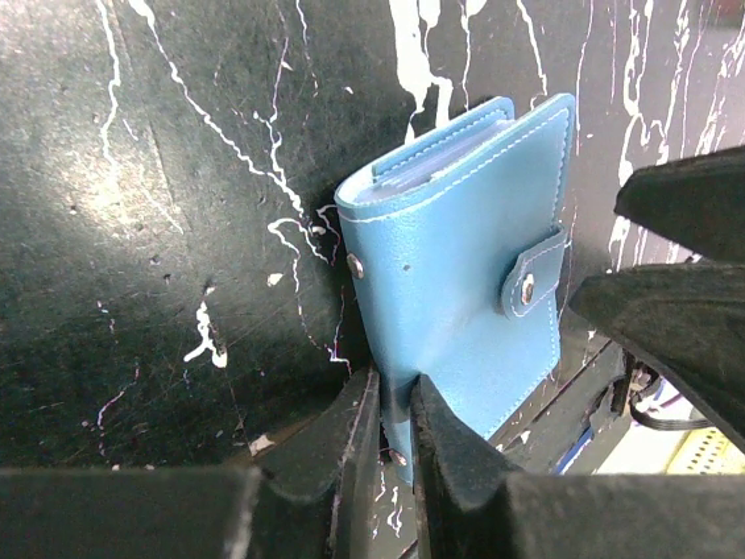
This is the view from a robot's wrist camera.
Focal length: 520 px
the small blue folding card holder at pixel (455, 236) forward distance from tips along the approach axis	0.014 metres
the small blue folding card holder side relative to gripper (left/right)	right
